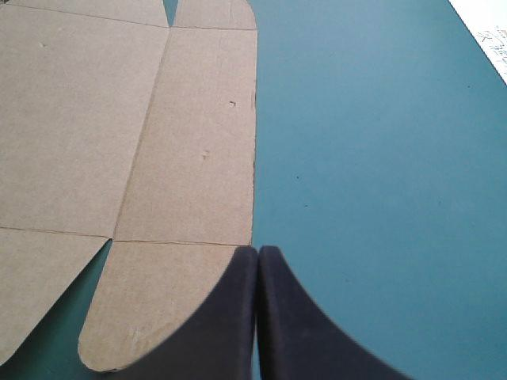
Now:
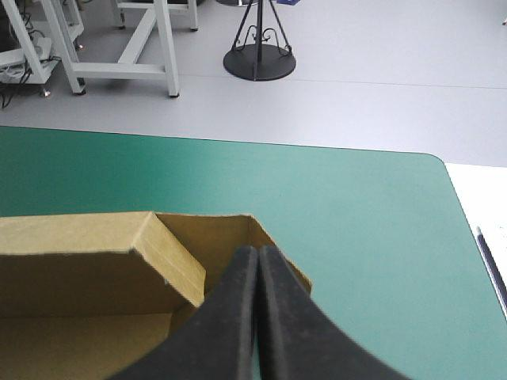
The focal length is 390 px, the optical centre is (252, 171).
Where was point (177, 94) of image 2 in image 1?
out of view
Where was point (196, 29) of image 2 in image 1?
out of view
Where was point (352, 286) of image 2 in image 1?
[295, 21]
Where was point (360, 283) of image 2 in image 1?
[304, 19]
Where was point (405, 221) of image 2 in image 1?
out of view
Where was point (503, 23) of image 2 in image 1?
out of view
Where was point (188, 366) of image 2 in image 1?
on the gripper
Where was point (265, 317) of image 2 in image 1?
on the gripper
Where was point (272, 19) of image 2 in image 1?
out of view
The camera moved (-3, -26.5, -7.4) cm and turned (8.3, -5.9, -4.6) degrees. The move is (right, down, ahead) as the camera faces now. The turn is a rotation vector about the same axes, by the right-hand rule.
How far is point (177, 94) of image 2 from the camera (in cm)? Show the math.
Match in image 1: out of view, so can't triangulate
Depth by eye: about 253.9 cm
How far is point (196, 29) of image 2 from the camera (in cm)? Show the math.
Match in image 1: out of view, so can't triangulate
Depth by eye: about 333.8 cm
